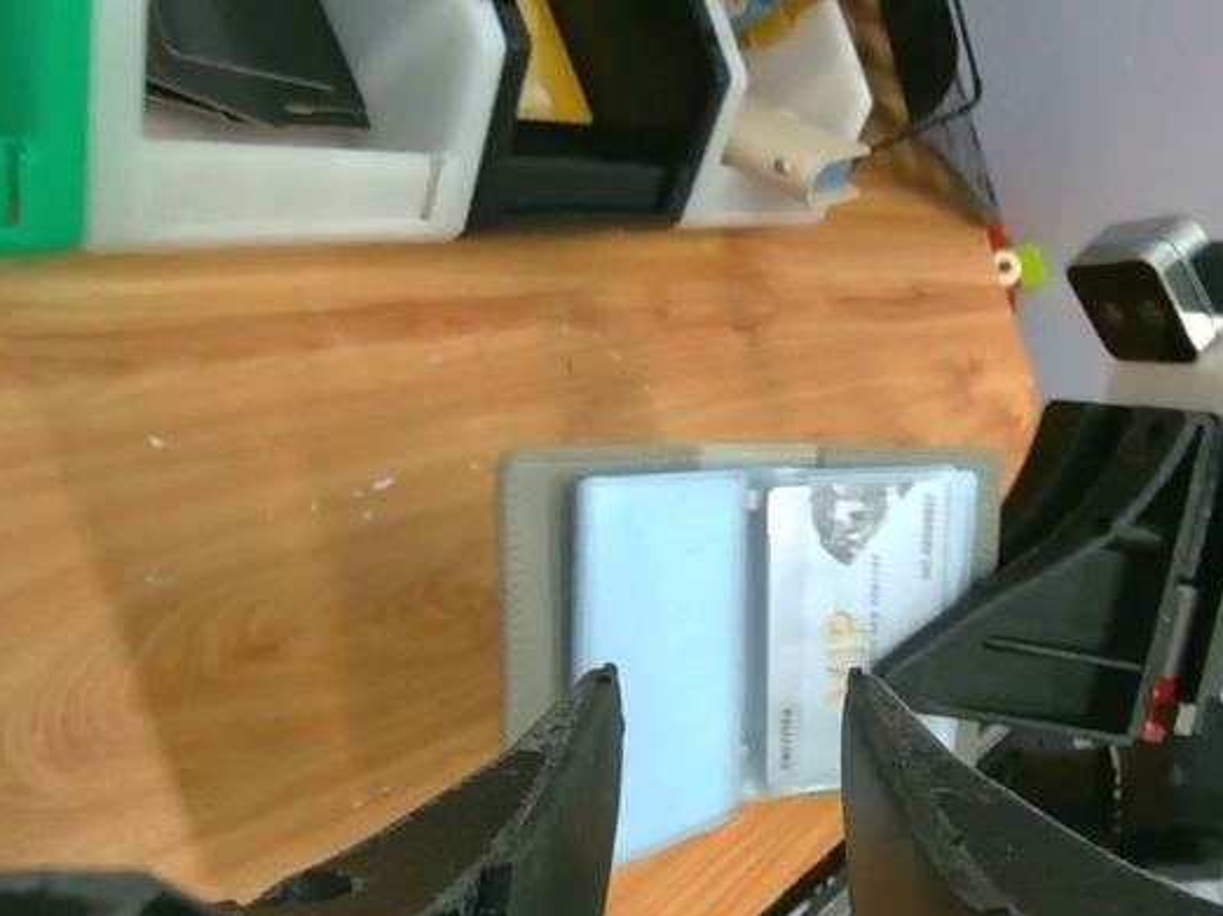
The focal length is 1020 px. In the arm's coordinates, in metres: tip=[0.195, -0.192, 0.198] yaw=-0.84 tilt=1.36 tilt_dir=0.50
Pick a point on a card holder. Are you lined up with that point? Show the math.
Card holder: at (678, 561)
Spot straight below the gripper: (210, 806)
Gap right in the picture ≈ 0.057 m
Gap up in the picture ≈ 0.058 m
Picture right, in the arm's axes = (cos(yaw), sin(yaw)) = (cos(-0.84), sin(-0.84)) = (0.667, -0.745)
Picture up, in the arm's axes = (-sin(yaw), cos(yaw)) = (0.745, 0.667)
Move = gap right × picture right + gap up × picture up = 0.057 × (0.667, -0.745) + 0.058 × (0.745, 0.667) = (0.081, -0.004) m
Target = tip + move = (0.195, -0.192) + (0.081, -0.004) = (0.276, -0.196) m
Length of the move = √(0.081² + (-0.004)²) = 0.081 m
Lined up (within 0.02 m)? 0.081 ≥ 0.02, so no
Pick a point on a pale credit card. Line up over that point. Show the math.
Pale credit card: at (865, 568)
Spot straight below the gripper: (210, 806)
Gap right in the picture ≈ 0.112 m
Gap up in the picture ≈ 0.066 m
Picture right, in the arm's axes = (cos(yaw), sin(yaw)) = (cos(-0.84), sin(-0.84)) = (0.667, -0.745)
Picture up, in the arm's axes = (-sin(yaw), cos(yaw)) = (0.745, 0.667)
Move = gap right × picture right + gap up × picture up = 0.112 × (0.667, -0.745) + 0.066 × (0.745, 0.667) = (0.124, -0.039) m
Target = tip + move = (0.195, -0.192) + (0.124, -0.039) = (0.319, -0.231) m
Length of the move = √(0.124² + (-0.039)²) = 0.130 m
Lined up before the move (within 0.02 m)? 0.130 ≥ 0.02, so no
